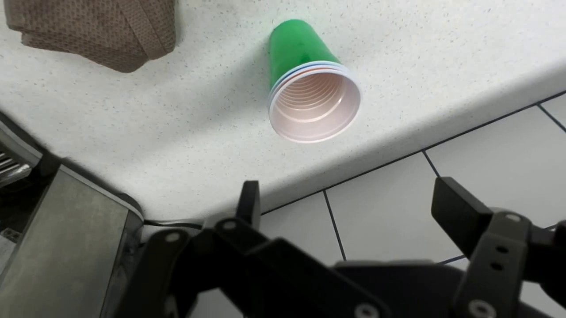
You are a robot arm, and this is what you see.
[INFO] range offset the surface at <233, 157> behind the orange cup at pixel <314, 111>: 191 mm
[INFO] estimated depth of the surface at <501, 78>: 505 mm
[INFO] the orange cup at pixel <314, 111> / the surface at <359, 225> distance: 309 mm
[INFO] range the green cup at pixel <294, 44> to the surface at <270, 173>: 308 mm
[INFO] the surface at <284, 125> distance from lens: 340 mm
